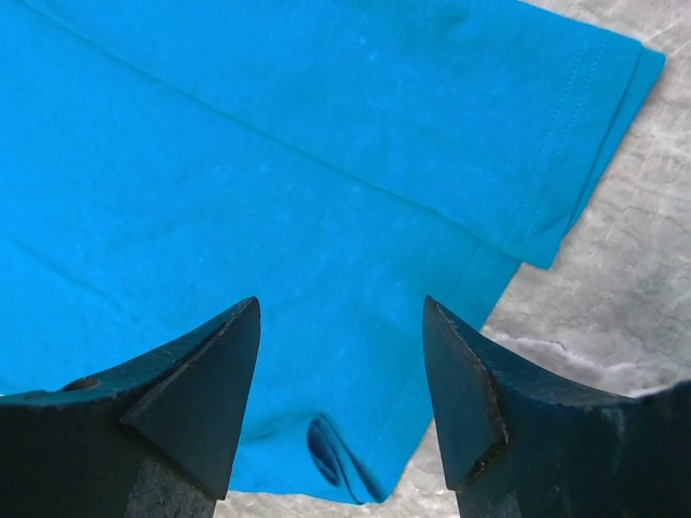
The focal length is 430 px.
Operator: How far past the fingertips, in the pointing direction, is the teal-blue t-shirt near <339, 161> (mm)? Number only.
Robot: 88
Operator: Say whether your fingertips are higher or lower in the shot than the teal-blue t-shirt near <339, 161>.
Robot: lower
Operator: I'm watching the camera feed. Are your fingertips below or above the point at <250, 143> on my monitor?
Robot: below
